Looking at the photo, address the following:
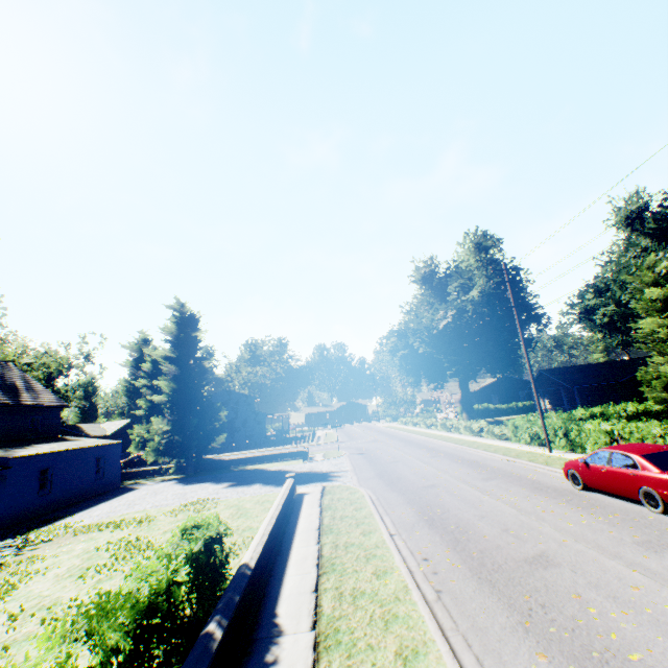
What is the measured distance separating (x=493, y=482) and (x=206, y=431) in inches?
901

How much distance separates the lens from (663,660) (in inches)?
181

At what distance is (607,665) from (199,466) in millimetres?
31339

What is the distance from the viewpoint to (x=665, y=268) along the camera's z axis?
27.0m

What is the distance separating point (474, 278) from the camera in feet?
124

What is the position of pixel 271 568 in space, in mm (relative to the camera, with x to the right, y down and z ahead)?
(-1605, 6056, 8633)

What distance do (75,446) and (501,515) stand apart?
86.5ft

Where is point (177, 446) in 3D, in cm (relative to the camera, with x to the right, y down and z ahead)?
(-1331, 957, 2848)

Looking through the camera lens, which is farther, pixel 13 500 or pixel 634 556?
pixel 13 500

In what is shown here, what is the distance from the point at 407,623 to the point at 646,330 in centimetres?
2945

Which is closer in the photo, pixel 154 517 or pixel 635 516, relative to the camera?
pixel 635 516

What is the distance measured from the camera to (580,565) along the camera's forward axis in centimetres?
725

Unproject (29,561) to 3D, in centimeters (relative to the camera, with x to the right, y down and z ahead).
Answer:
(-1047, 781, 1149)

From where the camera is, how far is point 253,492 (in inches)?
736

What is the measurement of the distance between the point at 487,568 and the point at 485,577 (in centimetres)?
44

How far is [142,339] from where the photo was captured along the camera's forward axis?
70.5 metres

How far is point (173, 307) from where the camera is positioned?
104 feet

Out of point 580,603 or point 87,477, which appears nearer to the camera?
point 580,603

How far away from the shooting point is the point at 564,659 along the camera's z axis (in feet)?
15.9

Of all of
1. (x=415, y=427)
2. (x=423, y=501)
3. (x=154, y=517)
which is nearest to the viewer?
(x=423, y=501)

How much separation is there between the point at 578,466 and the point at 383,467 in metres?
11.6

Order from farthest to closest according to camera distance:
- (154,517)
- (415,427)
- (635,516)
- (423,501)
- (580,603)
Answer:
(415,427) > (154,517) > (423,501) > (635,516) > (580,603)

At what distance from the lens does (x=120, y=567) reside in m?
10.2
